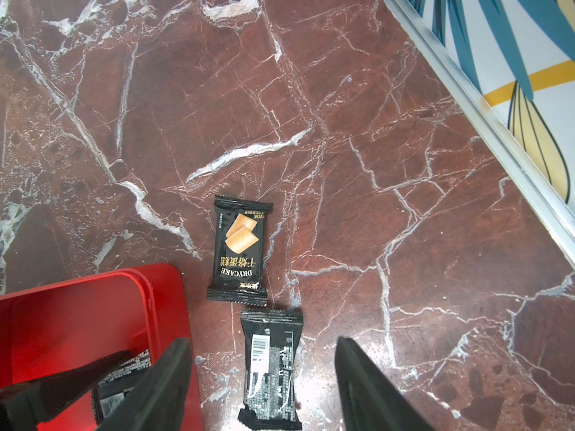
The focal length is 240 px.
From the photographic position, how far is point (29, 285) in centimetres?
22.2

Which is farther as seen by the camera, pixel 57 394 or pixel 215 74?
pixel 215 74

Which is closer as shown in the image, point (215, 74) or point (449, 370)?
point (449, 370)

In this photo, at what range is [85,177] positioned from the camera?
0.766 ft

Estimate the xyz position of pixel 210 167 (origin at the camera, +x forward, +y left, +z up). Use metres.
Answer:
(0.235, 0.078, 0.045)

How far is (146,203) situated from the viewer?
0.758 ft

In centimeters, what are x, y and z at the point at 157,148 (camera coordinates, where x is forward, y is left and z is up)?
(23.6, 13.5, 6.4)

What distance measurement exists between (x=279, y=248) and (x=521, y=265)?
20.2cm

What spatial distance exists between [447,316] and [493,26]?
25.1cm

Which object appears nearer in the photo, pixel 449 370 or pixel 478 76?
pixel 449 370

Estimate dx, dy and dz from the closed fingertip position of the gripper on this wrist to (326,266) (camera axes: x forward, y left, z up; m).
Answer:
(0.131, -0.044, 0.007)

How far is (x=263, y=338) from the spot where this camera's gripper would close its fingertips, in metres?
0.121

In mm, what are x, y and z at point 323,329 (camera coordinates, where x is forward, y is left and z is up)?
(221, -30, -94)

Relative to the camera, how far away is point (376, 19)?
24.8cm

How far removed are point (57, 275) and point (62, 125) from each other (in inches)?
5.96

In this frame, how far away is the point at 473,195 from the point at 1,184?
1.566ft

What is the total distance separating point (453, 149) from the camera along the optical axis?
235mm

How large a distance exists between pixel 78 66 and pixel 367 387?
1.216ft

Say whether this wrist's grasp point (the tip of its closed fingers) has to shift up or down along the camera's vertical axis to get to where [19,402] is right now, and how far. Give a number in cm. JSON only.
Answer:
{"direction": "down", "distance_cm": 5.2}

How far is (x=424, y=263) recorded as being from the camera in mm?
225

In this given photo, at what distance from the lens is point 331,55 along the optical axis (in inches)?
9.63

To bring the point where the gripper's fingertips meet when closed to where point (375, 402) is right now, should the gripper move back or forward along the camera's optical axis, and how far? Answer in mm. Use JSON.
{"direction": "back", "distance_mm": 27}

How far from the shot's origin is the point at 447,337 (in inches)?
8.64

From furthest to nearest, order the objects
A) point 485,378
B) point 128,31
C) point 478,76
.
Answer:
point 478,76 > point 128,31 > point 485,378

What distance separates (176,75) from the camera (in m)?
0.244

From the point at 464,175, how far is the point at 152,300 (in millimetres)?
280

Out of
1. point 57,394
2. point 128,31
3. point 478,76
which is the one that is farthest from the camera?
point 478,76
